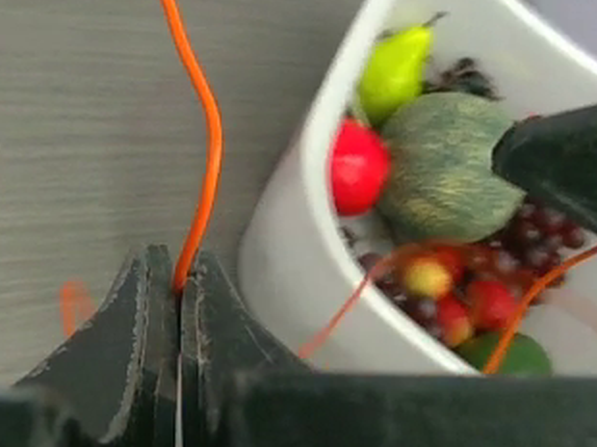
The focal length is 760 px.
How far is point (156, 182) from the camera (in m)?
0.563
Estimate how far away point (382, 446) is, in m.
0.033
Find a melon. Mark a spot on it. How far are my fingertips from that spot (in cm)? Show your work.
Where the fingertips would meet: at (175, 270), depth ≈ 14.9 cm
Melon: at (445, 193), depth ≈ 55.1 cm
Forward = object depth − fingertip depth = 55.1 − 14.9 = 40.2 cm
Right of the fingertips ≈ 18.8 cm
Down from the fingertips ≈ -0.7 cm
Distance = √(forward² + right² + down²) = √(40.2² + 18.8² + (-0.7)²) = 44.4 cm
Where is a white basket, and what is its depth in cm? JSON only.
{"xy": [299, 270], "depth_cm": 46.1}
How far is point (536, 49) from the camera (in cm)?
62.9
